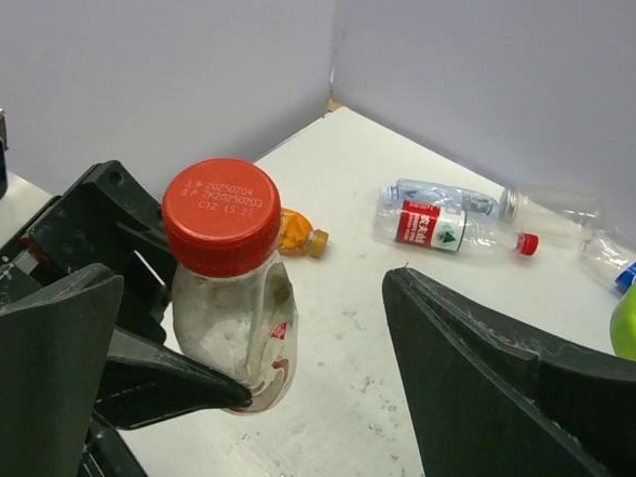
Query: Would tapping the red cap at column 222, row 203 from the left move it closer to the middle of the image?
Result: yes
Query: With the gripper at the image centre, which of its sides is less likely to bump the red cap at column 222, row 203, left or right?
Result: right
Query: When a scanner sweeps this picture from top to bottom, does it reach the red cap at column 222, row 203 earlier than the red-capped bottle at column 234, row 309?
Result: yes
